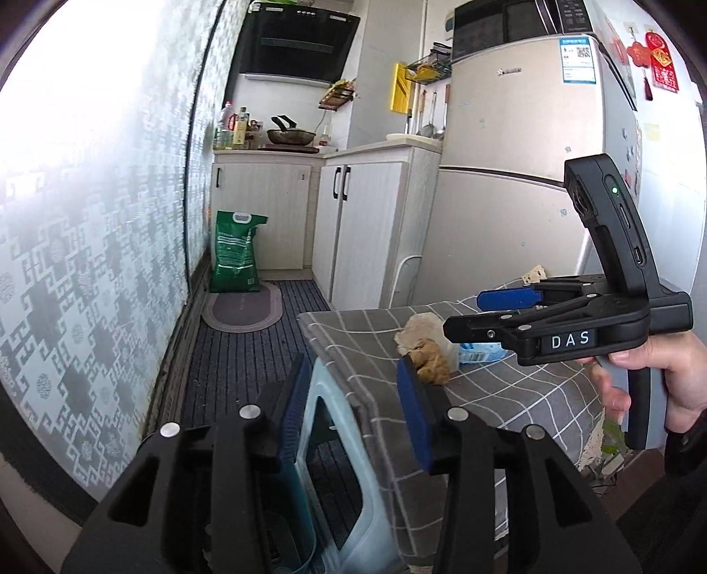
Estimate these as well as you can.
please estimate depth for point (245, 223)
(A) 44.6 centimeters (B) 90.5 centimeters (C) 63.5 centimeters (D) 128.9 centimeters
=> (D)
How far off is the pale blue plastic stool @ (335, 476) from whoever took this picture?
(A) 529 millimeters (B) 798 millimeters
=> (A)
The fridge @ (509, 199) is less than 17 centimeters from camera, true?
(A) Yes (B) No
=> (B)
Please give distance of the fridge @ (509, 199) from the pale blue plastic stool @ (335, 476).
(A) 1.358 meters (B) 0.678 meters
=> (B)
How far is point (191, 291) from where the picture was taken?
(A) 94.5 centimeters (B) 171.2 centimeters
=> (A)
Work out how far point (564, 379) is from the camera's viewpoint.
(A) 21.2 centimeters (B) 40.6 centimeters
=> (A)
